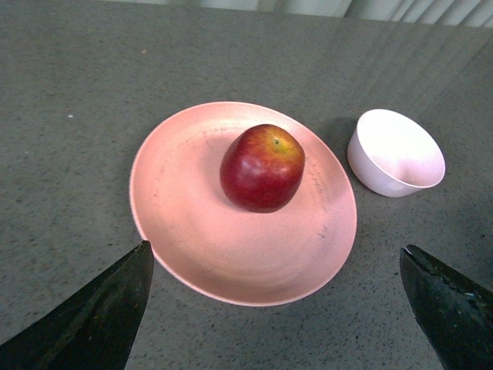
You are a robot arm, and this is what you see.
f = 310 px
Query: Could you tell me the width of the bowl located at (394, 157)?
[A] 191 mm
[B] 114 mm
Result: [B]
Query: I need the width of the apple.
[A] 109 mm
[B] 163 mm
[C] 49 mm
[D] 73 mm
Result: [D]
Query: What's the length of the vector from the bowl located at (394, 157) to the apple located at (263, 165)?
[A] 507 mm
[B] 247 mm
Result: [B]
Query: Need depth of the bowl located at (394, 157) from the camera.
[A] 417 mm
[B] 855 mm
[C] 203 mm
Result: [A]
